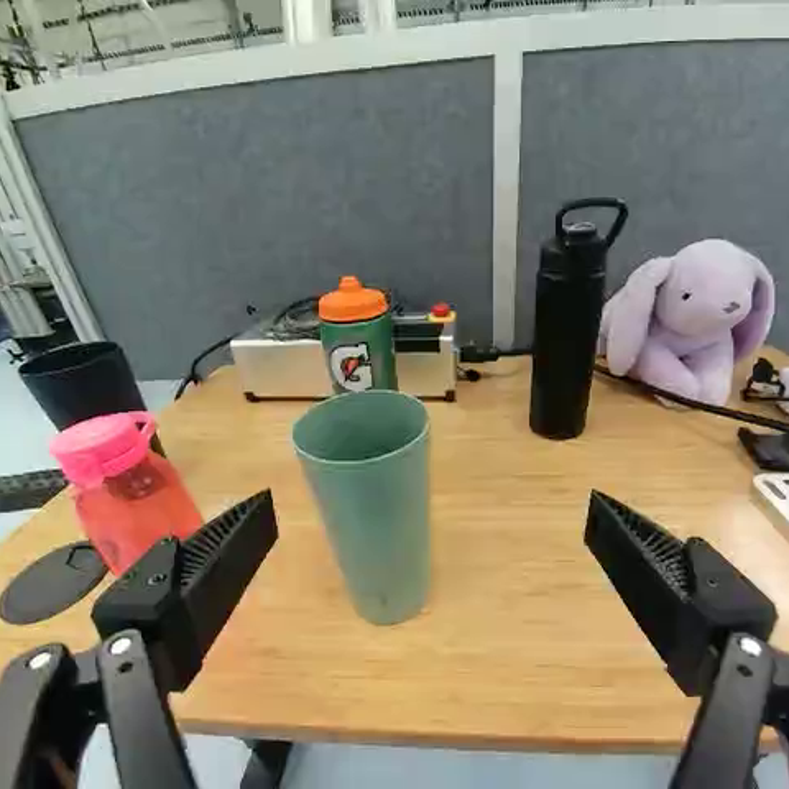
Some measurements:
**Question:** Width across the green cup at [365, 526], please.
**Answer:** Around 7.0 cm across.

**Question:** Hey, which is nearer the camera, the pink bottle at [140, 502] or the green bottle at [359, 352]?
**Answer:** Looks like the pink bottle.

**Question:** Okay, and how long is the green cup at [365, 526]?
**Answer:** I make the green cup at [365, 526] about 17.3 cm.

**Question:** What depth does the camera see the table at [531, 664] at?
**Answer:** 26.8 cm, roughly.

